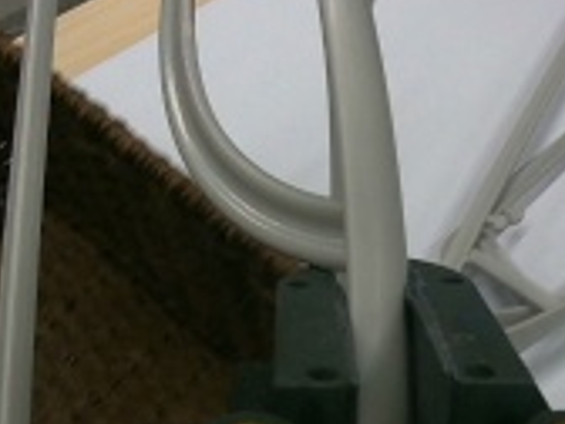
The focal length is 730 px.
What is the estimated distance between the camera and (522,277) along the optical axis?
0.352m

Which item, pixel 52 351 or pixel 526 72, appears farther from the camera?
pixel 526 72

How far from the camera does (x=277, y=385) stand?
7.6cm

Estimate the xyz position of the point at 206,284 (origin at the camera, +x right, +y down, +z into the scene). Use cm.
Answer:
(-2.9, 2.8, 28.0)

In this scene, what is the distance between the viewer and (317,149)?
42.5cm

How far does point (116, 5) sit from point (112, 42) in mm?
49

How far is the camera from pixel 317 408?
0.075 m

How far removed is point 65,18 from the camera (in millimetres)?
557

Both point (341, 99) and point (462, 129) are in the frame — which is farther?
point (462, 129)

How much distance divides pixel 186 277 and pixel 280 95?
19.7cm

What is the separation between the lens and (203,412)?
311mm

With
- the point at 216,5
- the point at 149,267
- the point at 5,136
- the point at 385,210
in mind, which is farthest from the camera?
the point at 216,5

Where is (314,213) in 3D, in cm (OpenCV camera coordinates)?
(0.6, 0.1, 13.1)

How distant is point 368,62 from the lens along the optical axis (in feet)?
0.402

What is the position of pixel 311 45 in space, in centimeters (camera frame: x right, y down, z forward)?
(1.9, -10.8, 49.0)

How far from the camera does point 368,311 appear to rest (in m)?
0.098

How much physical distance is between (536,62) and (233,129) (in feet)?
0.650

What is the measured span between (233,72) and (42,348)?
0.221m

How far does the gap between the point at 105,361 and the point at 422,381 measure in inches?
10.38

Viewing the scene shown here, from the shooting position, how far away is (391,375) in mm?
93

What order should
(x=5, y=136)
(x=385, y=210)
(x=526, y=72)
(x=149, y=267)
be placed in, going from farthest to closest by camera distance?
(x=526, y=72) > (x=5, y=136) > (x=149, y=267) > (x=385, y=210)

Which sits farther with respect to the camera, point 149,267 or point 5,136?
point 5,136
